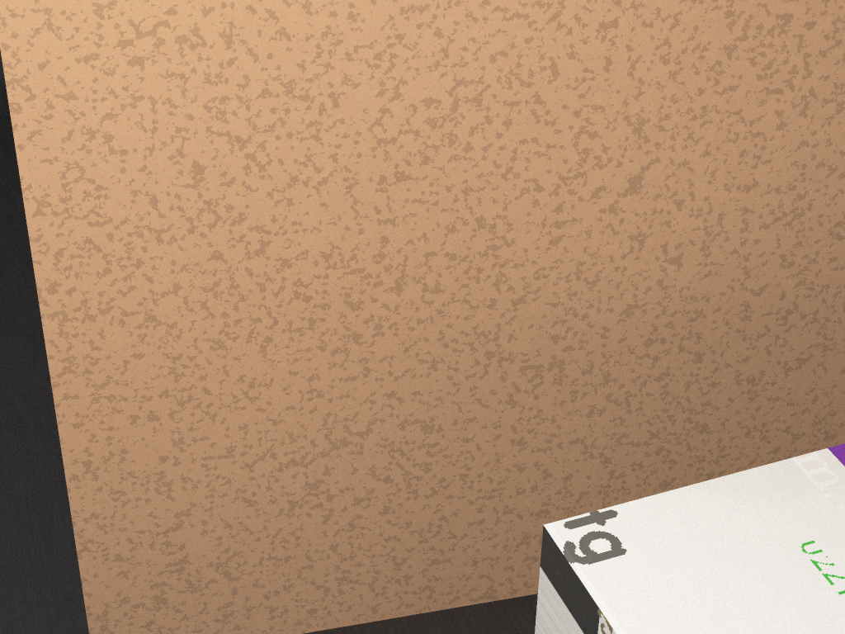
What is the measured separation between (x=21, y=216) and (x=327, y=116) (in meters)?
0.233

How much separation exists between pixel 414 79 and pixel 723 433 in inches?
4.51

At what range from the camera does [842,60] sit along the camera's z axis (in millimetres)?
292

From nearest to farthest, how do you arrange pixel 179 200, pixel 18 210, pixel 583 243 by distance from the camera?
pixel 179 200, pixel 583 243, pixel 18 210

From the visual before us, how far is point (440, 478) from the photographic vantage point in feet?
1.071

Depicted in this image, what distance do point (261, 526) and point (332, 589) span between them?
25 millimetres

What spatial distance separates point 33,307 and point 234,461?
15.2cm

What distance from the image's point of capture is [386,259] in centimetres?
29.2

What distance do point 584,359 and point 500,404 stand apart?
0.019 metres

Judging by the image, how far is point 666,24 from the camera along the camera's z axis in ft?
0.912

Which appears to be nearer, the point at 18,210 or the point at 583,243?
the point at 583,243

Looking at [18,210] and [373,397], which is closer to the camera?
[373,397]

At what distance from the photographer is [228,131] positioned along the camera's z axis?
0.883 feet

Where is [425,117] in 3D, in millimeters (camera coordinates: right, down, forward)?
(1, -35, 277)

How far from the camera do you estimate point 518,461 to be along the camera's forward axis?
32.9 centimetres

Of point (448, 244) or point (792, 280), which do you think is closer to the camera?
point (448, 244)

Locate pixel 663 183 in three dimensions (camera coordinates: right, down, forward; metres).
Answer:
(0.045, -0.025, 0.298)

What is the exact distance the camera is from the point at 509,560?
0.345 metres

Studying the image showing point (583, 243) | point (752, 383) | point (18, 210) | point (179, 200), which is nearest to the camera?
point (179, 200)

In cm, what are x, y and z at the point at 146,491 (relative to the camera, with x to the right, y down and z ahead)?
(-5.4, 3.4, 31.0)

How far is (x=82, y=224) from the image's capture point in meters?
0.273

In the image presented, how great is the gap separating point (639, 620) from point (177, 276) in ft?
0.330

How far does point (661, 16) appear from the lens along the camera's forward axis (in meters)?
0.277
